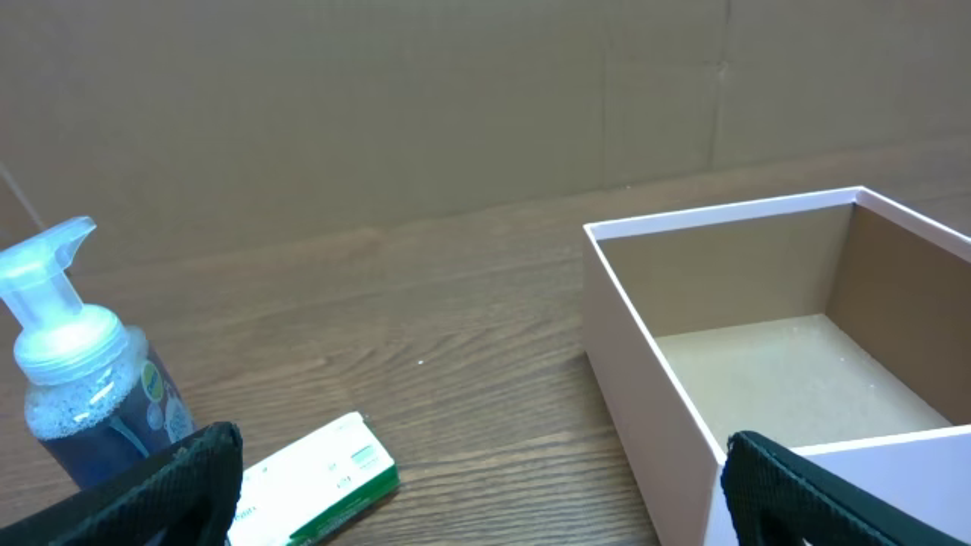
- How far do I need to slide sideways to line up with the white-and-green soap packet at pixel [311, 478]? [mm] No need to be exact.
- Estimate: 93 mm left.
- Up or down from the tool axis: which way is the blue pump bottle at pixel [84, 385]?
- Shift down.
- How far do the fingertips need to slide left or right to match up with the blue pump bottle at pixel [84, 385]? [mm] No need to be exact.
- Something like 186 mm left.
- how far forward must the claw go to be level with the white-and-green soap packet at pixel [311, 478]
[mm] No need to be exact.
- About 117 mm.
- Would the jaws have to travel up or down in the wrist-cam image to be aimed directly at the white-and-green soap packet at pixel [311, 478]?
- Should be down.
